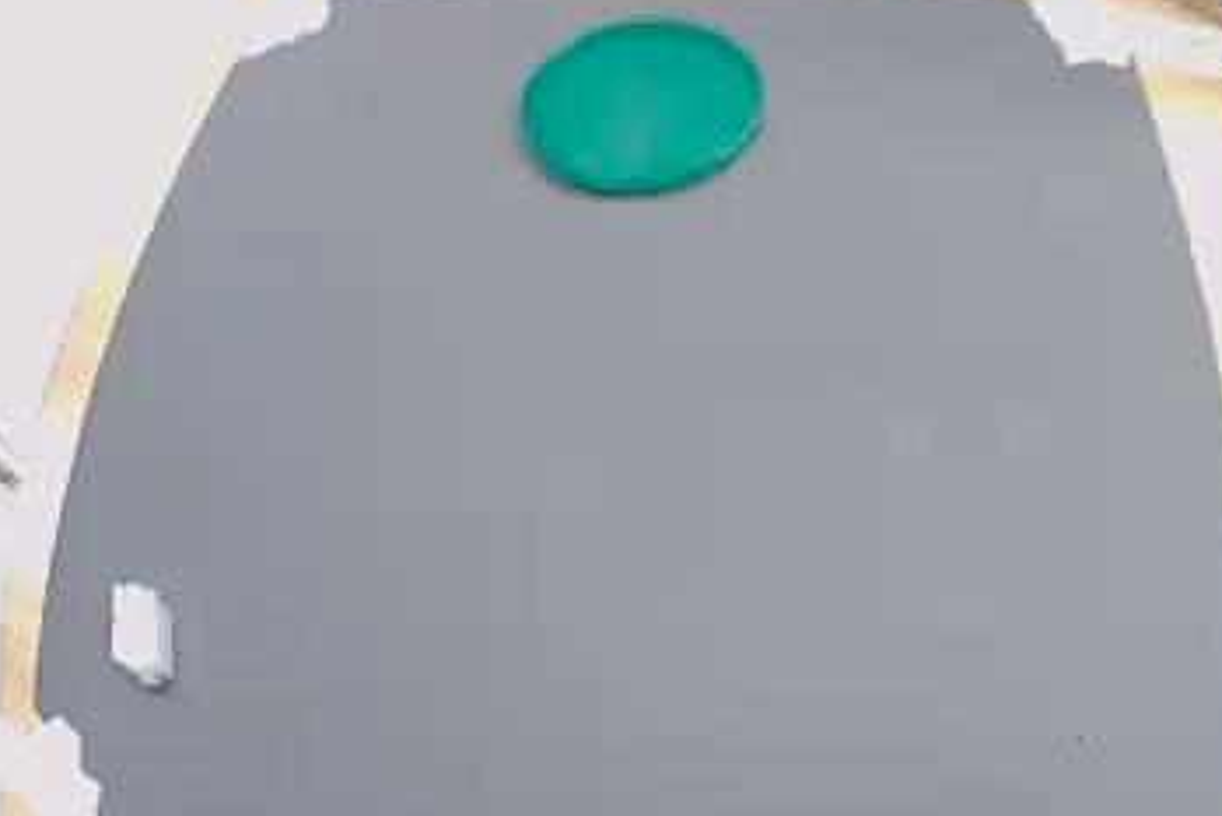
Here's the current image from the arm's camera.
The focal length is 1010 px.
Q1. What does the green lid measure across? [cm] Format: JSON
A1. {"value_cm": 8.7}

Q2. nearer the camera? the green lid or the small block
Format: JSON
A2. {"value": "small block"}

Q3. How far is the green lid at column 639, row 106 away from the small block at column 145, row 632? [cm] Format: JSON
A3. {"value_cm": 24.7}

